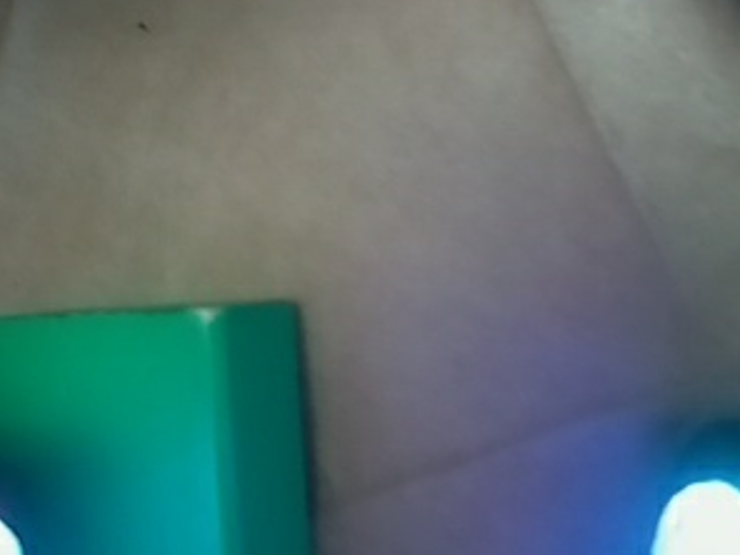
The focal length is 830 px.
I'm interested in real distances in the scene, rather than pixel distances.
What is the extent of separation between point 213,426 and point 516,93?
4.3cm

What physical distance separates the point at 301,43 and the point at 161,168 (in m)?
0.02

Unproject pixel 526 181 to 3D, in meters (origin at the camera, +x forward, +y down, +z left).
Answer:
(0.082, -0.009, -0.015)

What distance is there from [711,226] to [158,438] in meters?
0.06

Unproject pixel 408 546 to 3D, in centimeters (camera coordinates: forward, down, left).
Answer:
(8.7, 2.8, -0.4)

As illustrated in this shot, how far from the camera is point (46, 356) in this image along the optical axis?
79 millimetres

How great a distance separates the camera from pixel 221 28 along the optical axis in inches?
3.47

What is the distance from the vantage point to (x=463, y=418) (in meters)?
0.09

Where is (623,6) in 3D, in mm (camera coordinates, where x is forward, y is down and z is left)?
(78, -26, -24)

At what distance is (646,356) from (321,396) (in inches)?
1.29

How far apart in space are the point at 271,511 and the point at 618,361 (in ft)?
0.12

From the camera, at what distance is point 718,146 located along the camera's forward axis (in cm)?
7.7

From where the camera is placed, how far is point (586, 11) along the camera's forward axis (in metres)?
0.08

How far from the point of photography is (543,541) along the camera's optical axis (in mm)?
84

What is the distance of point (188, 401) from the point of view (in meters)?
0.07

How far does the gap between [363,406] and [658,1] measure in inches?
1.94

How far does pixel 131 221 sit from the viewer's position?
0.09 meters

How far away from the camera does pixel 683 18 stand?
7.7 centimetres
